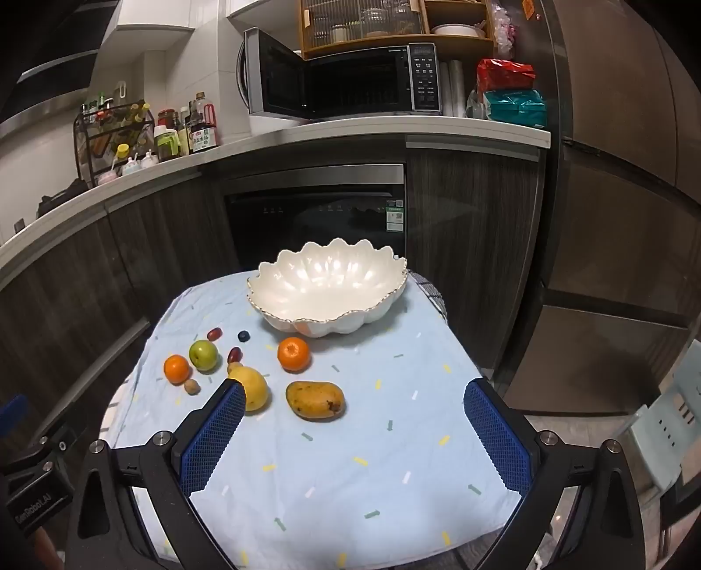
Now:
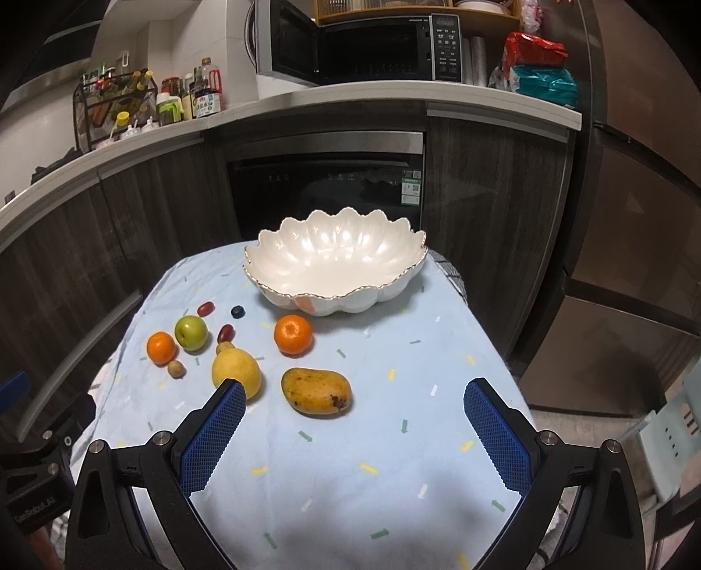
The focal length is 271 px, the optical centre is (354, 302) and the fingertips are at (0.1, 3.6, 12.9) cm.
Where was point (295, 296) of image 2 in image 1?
[294, 321]
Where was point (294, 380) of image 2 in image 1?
[295, 390]
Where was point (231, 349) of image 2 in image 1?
[240, 368]
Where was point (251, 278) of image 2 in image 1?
[255, 306]
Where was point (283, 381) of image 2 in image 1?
[287, 392]
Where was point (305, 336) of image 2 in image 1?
[304, 355]
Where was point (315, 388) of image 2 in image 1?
[314, 396]
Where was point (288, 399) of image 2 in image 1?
[292, 406]
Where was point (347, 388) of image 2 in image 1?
[341, 395]
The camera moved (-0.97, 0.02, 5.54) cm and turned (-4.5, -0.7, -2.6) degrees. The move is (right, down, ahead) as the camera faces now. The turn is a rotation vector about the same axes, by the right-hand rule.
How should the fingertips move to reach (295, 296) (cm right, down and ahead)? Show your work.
Same point in image 1: (294, 321)
Lens distortion: small
With the camera's turn undone = (294, 321) rotated by (4.5, 0.7, 2.6) degrees = (297, 297)
Disparity in x = 297 - 295 = 2 px, too small to triangulate
Depth by eye: about 30.4 cm
Right of the camera: about -6.8 cm
Down from the camera: about -0.7 cm
Offset = (right, down, depth) - fingertips = (-6.8, -0.7, 30.4) - (0.1, 3.6, 12.9) = (-6.9, -4.3, 17.5) cm
Between the fingers? no
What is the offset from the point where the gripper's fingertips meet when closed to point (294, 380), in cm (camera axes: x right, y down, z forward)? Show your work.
Same point in image 1: (295, 390)
Lens distortion: too large to triangulate
Depth by eye: about 25.3 cm
Right of the camera: about -5.9 cm
Down from the camera: about 7.6 cm
Offset = (right, down, depth) - fingertips = (-5.9, 7.6, 25.3) - (0.1, 3.6, 12.9) = (-6.0, 4.0, 12.4) cm
Between the fingers? no
